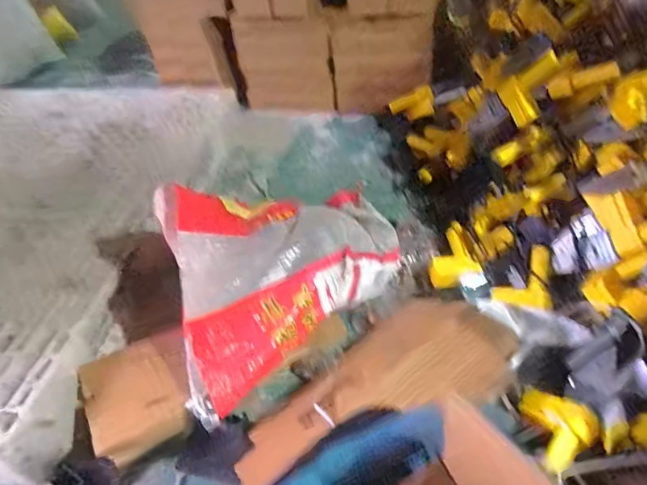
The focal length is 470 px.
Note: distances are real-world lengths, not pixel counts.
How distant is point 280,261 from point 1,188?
0.97 metres

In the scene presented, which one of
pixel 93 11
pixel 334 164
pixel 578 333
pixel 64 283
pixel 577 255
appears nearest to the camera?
pixel 578 333

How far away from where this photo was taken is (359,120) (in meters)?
1.70

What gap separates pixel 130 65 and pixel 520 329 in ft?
7.58

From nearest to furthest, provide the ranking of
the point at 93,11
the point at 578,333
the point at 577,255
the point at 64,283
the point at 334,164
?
the point at 578,333 → the point at 577,255 → the point at 64,283 → the point at 334,164 → the point at 93,11

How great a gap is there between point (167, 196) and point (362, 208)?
444 mm

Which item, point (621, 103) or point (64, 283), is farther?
point (64, 283)

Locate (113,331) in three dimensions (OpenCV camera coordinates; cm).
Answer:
(-48.1, 20.5, 111.8)

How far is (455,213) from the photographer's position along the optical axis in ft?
4.15

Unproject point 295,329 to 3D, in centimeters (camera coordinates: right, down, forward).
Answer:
(-5.2, 16.2, 89.3)

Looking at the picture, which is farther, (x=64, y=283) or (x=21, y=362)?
(x=64, y=283)

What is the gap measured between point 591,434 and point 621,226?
375mm

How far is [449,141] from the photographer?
1349 mm

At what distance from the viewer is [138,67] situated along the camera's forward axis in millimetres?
2453

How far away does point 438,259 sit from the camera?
1.07 m

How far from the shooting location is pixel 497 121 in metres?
1.17

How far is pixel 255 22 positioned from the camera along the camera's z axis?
1.83 meters

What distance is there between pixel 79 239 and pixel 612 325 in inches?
46.34

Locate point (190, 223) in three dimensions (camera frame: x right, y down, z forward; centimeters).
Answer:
(-23.0, -3.3, 84.1)

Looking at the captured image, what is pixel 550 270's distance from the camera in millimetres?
982

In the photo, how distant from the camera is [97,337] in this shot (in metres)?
1.11

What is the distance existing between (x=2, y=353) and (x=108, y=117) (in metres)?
0.97

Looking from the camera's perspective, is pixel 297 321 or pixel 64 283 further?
pixel 64 283
